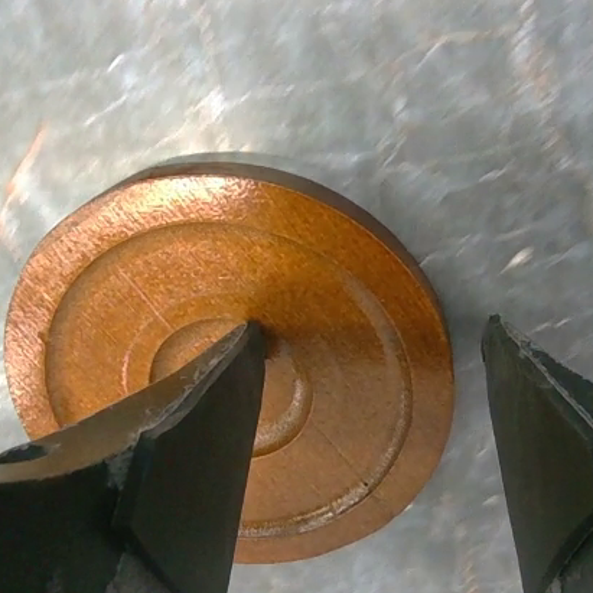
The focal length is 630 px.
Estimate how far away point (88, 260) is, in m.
0.141
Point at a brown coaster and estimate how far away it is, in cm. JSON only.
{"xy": [211, 247], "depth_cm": 13.9}
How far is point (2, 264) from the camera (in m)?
0.152
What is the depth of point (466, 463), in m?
0.170
